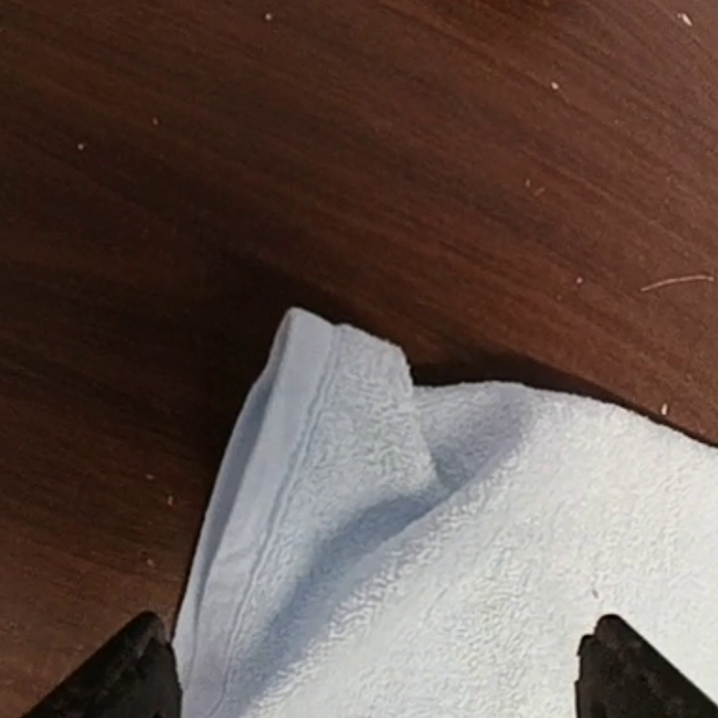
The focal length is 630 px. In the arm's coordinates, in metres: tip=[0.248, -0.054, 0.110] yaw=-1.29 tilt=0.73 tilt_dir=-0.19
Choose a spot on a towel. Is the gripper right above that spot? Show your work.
Towel: at (413, 551)
Spot straight below the gripper: (262, 565)
Offset right in the picture ≈ 0.049 m
Offset up in the picture ≈ 0.003 m
Picture right, in the arm's axes = (cos(yaw), sin(yaw)) = (cos(-1.29), sin(-1.29)) = (0.277, -0.961)
Picture up, in the arm's axes = (-sin(yaw), cos(yaw)) = (0.961, 0.277)
Move = offset right × picture right + offset up × picture up = 0.049 × (0.277, -0.961) + 0.003 × (0.961, 0.277) = (0.016, -0.046) m
Target = tip + move = (0.248, -0.054) + (0.016, -0.046) = (0.264, -0.100) m
Distance to move = √(0.016² + (-0.046)²) = 0.049 m
Lined up (within 0.02 m)? 0.049 ≥ 0.02, so no
